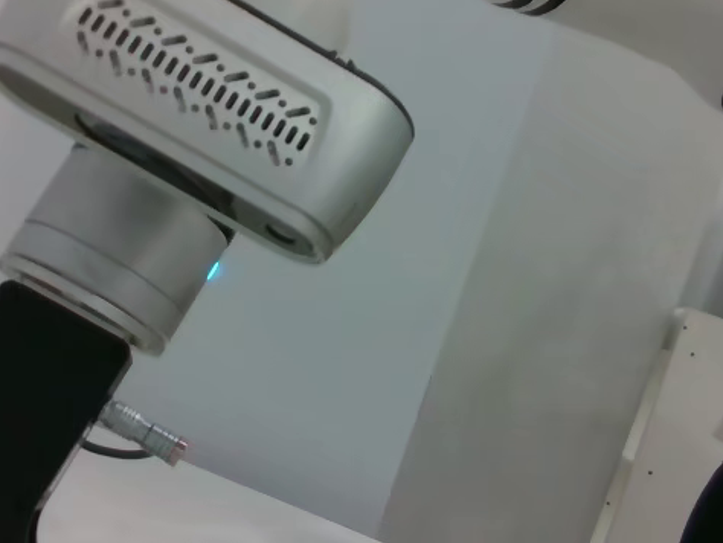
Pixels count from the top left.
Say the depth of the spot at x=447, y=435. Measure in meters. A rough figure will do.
About 1.78 meters.

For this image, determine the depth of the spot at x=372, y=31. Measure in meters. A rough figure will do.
About 0.93 meters.

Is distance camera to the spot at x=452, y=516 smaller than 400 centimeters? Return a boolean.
True

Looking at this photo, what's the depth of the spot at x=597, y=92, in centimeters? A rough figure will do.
About 177 centimeters.

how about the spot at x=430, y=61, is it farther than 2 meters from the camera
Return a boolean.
False

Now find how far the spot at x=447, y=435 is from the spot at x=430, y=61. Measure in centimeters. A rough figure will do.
About 100 centimeters.

